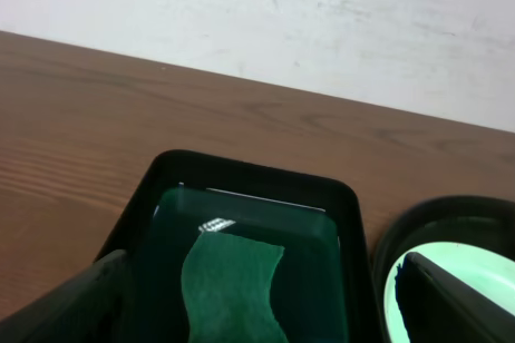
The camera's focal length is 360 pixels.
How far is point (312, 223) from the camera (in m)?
0.347
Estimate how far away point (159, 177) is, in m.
0.340
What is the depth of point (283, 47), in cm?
57.4
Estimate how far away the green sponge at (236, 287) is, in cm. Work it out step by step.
Physical size ≈ 5.9 cm
Edge pixels: (182, 287), (269, 287)
Size in pixels = 269 - 182 = 87 px
Distance from the camera = focal length · physical size / size in pixels = 360 · 5.9 / 87 = 24.4 cm
